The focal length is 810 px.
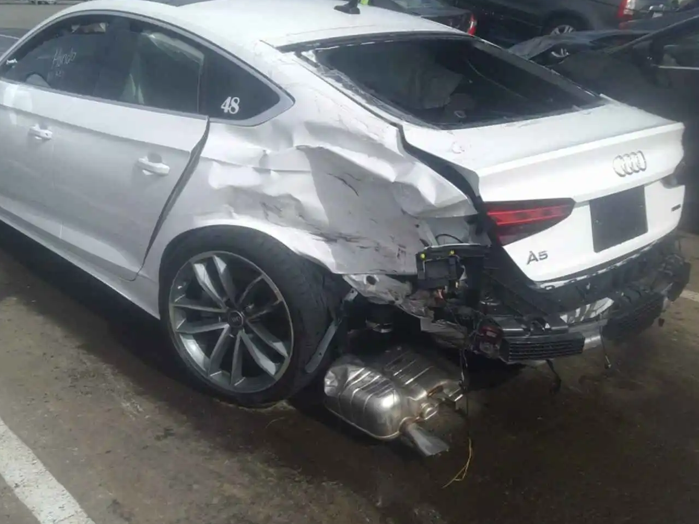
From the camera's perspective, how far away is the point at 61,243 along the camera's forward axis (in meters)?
4.14

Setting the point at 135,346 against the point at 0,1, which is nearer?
the point at 135,346

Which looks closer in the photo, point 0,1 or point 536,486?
point 536,486

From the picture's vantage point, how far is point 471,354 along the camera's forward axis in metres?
3.81

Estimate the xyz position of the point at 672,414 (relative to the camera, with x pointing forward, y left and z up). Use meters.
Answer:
(3.62, -1.42, -0.67)

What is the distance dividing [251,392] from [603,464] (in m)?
1.44

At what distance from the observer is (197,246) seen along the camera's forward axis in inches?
131

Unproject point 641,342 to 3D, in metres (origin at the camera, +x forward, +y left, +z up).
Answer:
(4.27, -1.52, -0.42)

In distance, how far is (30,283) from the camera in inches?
183

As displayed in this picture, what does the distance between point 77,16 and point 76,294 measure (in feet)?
5.01

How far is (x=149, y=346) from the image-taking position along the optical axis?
400 cm

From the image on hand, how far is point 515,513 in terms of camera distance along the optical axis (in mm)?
2943

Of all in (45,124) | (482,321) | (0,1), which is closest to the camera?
(482,321)

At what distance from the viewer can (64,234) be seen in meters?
4.09

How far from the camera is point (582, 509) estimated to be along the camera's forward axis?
9.80 feet

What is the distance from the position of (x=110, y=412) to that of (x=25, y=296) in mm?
1398

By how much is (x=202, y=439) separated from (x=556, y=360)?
155 centimetres

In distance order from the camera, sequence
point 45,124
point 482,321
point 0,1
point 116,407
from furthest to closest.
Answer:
point 0,1, point 45,124, point 116,407, point 482,321

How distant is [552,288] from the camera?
2.93 m

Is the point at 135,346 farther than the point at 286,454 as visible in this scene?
Yes

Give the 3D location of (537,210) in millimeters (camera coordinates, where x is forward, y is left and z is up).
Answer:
(2831, -654, 179)

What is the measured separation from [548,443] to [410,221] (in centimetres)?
119

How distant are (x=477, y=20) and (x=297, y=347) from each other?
10.8 m
